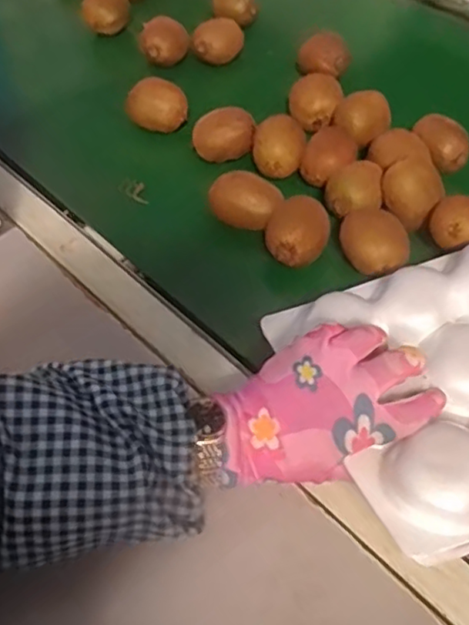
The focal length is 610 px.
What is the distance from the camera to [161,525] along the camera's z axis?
339 millimetres

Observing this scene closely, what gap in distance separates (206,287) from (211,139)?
0.149 meters

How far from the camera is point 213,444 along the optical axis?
36.7 centimetres

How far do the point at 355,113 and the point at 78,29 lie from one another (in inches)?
31.48

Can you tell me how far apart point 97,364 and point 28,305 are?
18.2cm

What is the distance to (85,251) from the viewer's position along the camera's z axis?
0.566m

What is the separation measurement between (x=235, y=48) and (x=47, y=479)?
0.613 meters

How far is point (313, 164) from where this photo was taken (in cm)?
60.0

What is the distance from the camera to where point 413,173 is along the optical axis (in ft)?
1.816

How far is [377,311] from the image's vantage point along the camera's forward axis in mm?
458

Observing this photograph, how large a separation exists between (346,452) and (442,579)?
0.097m

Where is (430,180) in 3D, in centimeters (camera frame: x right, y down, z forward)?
(17.6, -11.5, 55.0)

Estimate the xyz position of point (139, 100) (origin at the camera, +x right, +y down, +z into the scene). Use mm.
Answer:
(-98, -218, 659)

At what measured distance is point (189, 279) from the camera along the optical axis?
24.27 inches

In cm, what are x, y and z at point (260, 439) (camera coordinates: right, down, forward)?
(1.7, 8.0, 37.1)

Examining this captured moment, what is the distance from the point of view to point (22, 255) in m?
0.558

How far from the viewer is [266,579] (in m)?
0.351

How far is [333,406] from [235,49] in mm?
558
